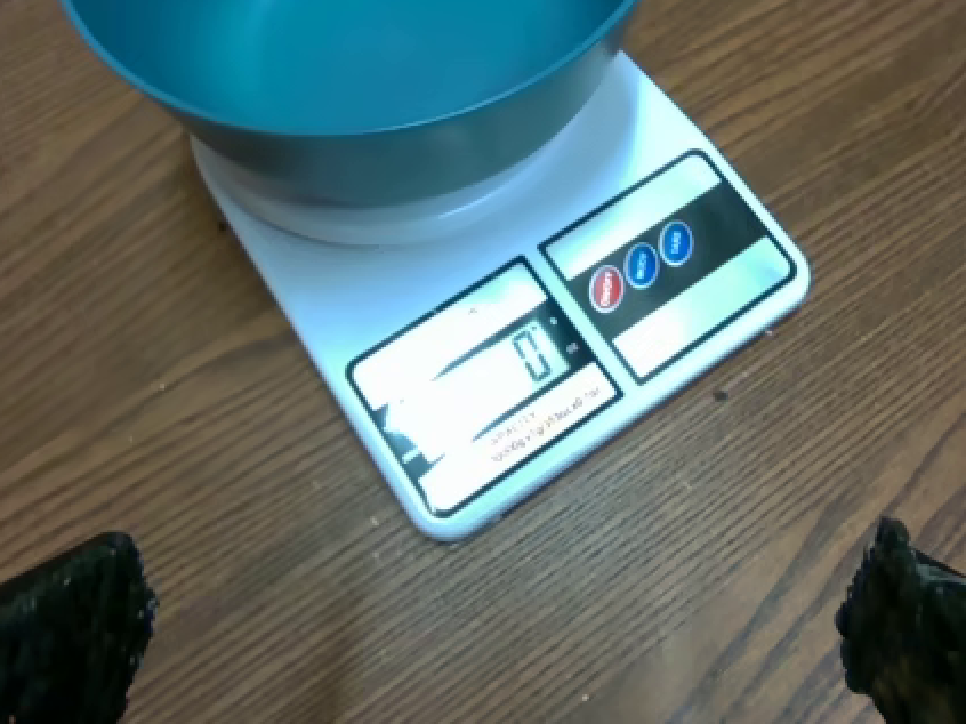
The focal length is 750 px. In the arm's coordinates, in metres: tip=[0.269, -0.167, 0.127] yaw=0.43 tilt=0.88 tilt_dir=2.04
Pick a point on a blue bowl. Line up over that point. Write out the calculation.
Blue bowl: pixel (375, 39)
Where the gripper would land: (523, 618)
Gap right in the image ≈ -0.053 m
Gap up in the image ≈ 0.186 m
Image right, in the arm's axes = (cos(yaw), sin(yaw)) = (cos(0.43), sin(0.43)) = (0.909, 0.417)
Image up, in the arm's axes = (-sin(yaw), cos(yaw)) = (-0.417, 0.909)
Move = gap right * image right + gap up * image up = -0.053 * (0.909, 0.417) + 0.186 * (-0.417, 0.909) = (-0.126, 0.147) m
Goal = tip + move = (0.269, -0.167) + (-0.126, 0.147) = (0.143, -0.020) m
Distance to move = sqrt((-0.126)^2 + 0.147^2) = 0.194 m
Lined up already (within 0.02 m)? 0.194 >= 0.02, so no
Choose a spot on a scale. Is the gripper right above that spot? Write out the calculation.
Scale: pixel (517, 304)
Where the gripper would land: (523, 618)
Gap right in the image ≈ -0.003 m
Gap up in the image ≈ 0.092 m
Image right, in the arm's axes = (cos(yaw), sin(yaw)) = (cos(0.43), sin(0.43)) = (0.909, 0.417)
Image up, in the arm's axes = (-sin(yaw), cos(yaw)) = (-0.417, 0.909)
Move = gap right * image right + gap up * image up = -0.003 * (0.909, 0.417) + 0.092 * (-0.417, 0.909) = (-0.041, 0.082) m
Goal = tip + move = (0.269, -0.167) + (-0.041, 0.082) = (0.228, -0.085) m
Distance to move = sqrt((-0.041)^2 + 0.082^2) = 0.092 m
Lined up (within 0.02 m)? 0.092 >= 0.02, so no
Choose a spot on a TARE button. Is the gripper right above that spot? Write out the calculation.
TARE button: pixel (674, 234)
Where the gripper would land: (523, 618)
Gap right in the image ≈ 0.049 m
Gap up in the image ≈ 0.117 m
Image right, in the arm's axes = (cos(yaw), sin(yaw)) = (cos(0.43), sin(0.43)) = (0.909, 0.417)
Image up, in the arm's axes = (-sin(yaw), cos(yaw)) = (-0.417, 0.909)
Move = gap right * image right + gap up * image up = 0.049 * (0.909, 0.417) + 0.117 * (-0.417, 0.909) = (-0.004, 0.127) m
Goal = tip + move = (0.269, -0.167) + (-0.004, 0.127) = (0.265, -0.040) m
Distance to move = sqrt((-0.004)^2 + 0.127^2) = 0.127 m
Lined up (within 0.02 m)? 0.127 >= 0.02, so no
